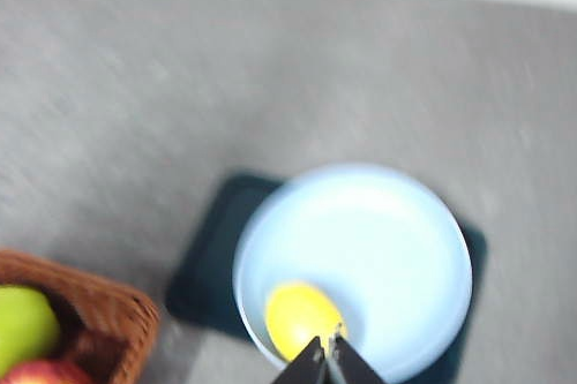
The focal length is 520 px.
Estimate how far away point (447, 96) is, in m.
0.55
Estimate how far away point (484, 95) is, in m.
0.54
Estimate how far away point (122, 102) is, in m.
0.60
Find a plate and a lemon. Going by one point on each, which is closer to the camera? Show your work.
Plate: pixel (388, 250), depth ≈ 46.3 cm
Lemon: pixel (299, 315), depth ≈ 39.4 cm
Depths: 39.4 < 46.3
Closer: lemon
